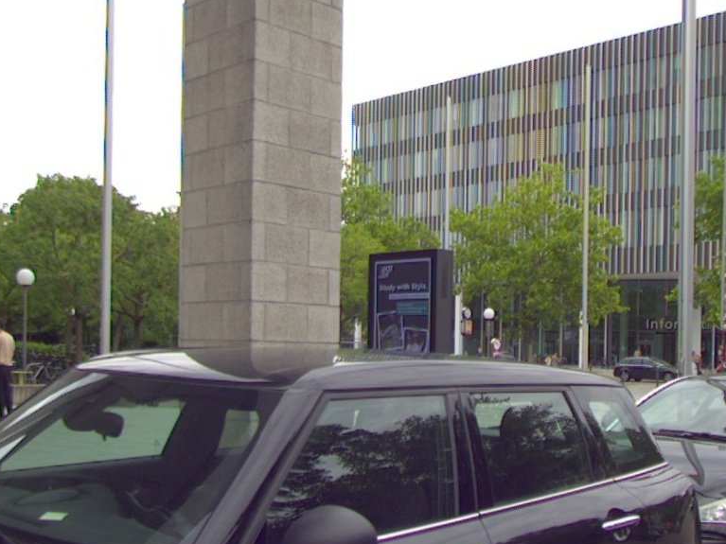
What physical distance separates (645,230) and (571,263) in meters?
39.6

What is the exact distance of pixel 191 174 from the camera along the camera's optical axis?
17.3 feet

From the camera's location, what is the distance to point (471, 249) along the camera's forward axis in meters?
44.1

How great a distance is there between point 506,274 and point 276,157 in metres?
38.3

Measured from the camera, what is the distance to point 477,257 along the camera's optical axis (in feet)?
145

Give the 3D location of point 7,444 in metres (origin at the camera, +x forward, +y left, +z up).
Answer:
(3.15, 1.22, -0.56)

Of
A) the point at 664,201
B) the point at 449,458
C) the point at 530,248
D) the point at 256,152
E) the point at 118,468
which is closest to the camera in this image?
the point at 118,468

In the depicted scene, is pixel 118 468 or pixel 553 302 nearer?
pixel 118 468

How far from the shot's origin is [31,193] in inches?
1070

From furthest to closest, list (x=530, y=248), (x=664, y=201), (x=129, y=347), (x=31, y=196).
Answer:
(x=664, y=201) → (x=530, y=248) → (x=31, y=196) → (x=129, y=347)

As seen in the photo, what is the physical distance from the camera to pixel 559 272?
42837 millimetres

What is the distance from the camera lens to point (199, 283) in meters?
5.17

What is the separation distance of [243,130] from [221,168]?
25 centimetres

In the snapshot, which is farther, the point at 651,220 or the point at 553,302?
the point at 651,220

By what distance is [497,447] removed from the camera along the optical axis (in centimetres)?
375

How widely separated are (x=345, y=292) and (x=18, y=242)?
23454 millimetres

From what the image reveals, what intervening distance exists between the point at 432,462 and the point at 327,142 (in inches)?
78.5

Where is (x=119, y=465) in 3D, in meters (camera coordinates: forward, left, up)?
(3.47, 0.91, -0.70)

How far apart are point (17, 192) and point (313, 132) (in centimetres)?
2518

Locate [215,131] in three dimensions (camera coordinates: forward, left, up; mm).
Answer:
(5153, 804, 723)

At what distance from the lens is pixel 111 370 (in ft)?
9.46

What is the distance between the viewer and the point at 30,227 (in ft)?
89.6

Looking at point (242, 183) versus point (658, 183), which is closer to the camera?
point (242, 183)
